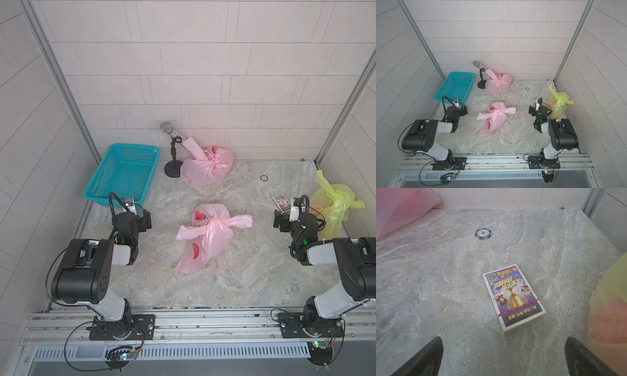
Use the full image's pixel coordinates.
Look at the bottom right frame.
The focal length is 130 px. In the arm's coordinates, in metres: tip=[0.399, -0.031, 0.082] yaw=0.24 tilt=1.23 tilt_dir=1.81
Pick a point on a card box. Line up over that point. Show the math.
Card box: pixel (513, 297)
Spot straight below the gripper: (503, 361)
Gap right in the picture: about 0.012 m
Gap up in the picture: about 0.066 m
Picture right, in the arm's axes = (cos(yaw), sin(yaw)) = (cos(0.24), sin(0.24)) = (0.971, 0.238)
Picture up, in the arm's axes = (-sin(yaw), cos(yaw)) = (-0.238, 0.971)
Move = gap right * picture right + gap up * picture up = 0.012 * (0.971, 0.238) + 0.066 * (-0.238, 0.971) = (-0.004, 0.067) m
Goal = tip + move = (0.399, -0.031) + (-0.004, 0.067) = (0.395, 0.036) m
Length of the move = sqrt((-0.004)^2 + 0.067^2) = 0.067 m
Lined up to begin with (within 0.02 m)? 0.067 >= 0.02, so no
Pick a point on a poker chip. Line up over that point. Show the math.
Poker chip: pixel (483, 233)
Spot straight below the gripper: (503, 361)
Gap right in the picture: about -0.054 m
Gap up in the picture: about 0.242 m
Picture right, in the arm's axes = (cos(yaw), sin(yaw)) = (cos(0.24), sin(0.24)) = (0.971, 0.238)
Picture up, in the arm's axes = (-sin(yaw), cos(yaw)) = (-0.238, 0.971)
Move = gap right * picture right + gap up * picture up = -0.054 * (0.971, 0.238) + 0.242 * (-0.238, 0.971) = (-0.110, 0.222) m
Goal = tip + move = (0.399, -0.031) + (-0.110, 0.222) = (0.289, 0.191) m
Length of the move = sqrt((-0.110)^2 + 0.222^2) = 0.248 m
Lined up to begin with (within 0.02 m)? 0.248 >= 0.02, so no
